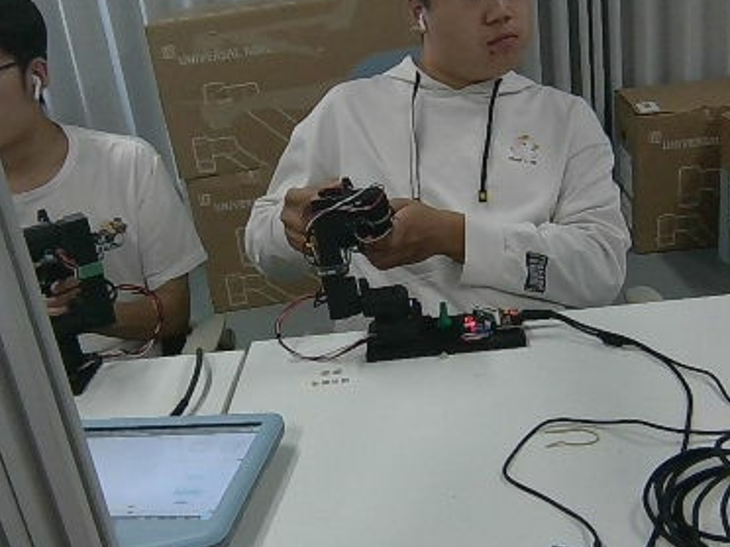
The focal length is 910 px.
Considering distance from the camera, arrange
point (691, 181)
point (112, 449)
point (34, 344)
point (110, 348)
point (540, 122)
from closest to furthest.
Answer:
point (34, 344) < point (112, 449) < point (110, 348) < point (540, 122) < point (691, 181)

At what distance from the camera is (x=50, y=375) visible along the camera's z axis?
0.43m

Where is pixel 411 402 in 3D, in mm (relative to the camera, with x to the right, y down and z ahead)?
(52, 145, 1018)

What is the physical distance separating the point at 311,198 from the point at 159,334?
397mm

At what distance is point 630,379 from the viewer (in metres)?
1.00

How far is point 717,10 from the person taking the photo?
10.358 feet

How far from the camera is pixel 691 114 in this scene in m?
2.83

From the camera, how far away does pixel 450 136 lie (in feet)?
4.65

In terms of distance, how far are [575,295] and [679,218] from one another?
1.78 meters

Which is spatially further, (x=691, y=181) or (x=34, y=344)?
(x=691, y=181)

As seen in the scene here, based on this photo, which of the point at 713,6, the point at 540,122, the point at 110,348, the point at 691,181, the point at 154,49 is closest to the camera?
the point at 110,348

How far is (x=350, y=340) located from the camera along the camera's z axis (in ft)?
3.86

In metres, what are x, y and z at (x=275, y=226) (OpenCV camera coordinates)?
(-0.147, -0.077, 1.505)

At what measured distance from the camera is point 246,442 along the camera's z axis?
0.93 meters

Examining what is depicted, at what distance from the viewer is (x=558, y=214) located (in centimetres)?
141.4

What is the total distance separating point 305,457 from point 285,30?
6.644 ft

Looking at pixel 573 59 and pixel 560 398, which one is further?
pixel 573 59

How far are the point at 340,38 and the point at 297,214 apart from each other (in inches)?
64.26

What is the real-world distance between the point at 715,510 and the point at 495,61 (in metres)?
0.78

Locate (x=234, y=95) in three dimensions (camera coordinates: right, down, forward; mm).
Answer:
(-398, -545, 2801)

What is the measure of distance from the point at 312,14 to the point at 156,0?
2.275ft

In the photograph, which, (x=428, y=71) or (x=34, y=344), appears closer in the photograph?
(x=34, y=344)

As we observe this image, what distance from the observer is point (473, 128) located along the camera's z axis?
1413mm
